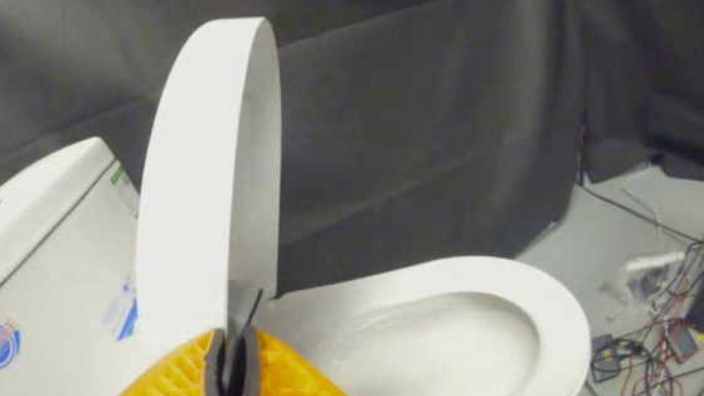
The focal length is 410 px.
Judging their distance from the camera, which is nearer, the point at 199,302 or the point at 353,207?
the point at 199,302

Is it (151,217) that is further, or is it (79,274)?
(79,274)

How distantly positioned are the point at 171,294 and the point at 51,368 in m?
0.211

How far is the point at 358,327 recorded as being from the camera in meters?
0.463

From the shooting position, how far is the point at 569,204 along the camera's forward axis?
1080 mm

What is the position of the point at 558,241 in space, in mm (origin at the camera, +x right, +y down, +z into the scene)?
(544, 131, 971)

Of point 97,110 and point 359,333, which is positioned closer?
point 359,333

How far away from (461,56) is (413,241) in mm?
438

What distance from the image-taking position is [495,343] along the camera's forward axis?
1.388ft

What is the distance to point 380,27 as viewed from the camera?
67.0cm

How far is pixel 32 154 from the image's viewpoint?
0.491m

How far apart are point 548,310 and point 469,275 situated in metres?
0.113

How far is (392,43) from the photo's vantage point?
69.2cm

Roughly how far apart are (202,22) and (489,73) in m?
0.585

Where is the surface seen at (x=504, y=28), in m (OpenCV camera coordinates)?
(0.357, -0.403, 0.792)

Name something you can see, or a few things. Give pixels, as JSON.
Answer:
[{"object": "floor", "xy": [621, 247]}, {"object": "toilet lid", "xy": [212, 172]}]

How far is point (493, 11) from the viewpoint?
2.517 feet

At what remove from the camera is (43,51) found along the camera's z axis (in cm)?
44.6
